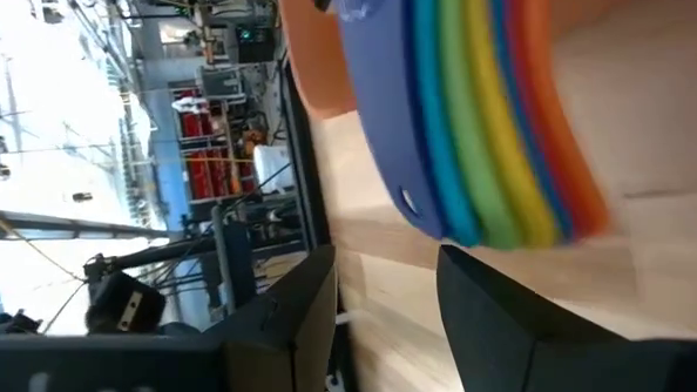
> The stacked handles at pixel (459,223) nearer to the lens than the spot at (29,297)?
yes
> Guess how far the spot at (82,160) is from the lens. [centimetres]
385 cm
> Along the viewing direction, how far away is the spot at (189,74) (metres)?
4.28 m
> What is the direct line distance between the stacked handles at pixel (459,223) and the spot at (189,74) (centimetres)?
476 cm
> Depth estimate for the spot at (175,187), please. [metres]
4.27 m
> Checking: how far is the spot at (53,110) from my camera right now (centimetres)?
373 cm
